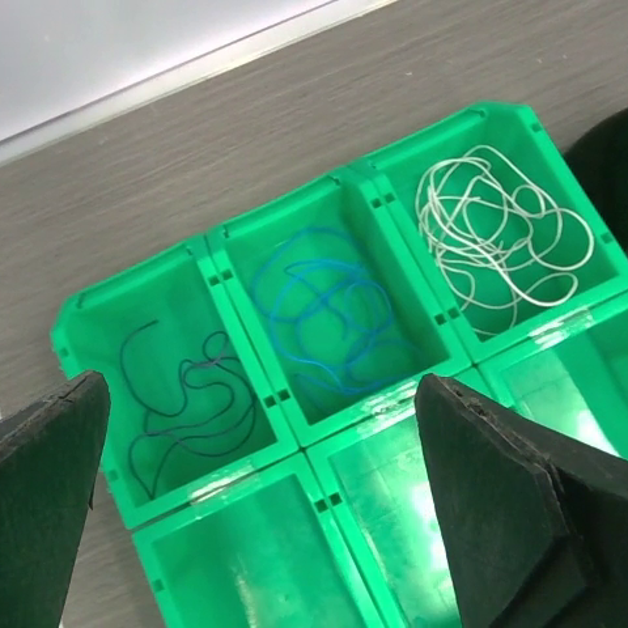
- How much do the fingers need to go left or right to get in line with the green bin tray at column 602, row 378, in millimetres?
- I'd say 243 mm right.
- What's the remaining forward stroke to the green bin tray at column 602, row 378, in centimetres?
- Looks like 15.0 cm.
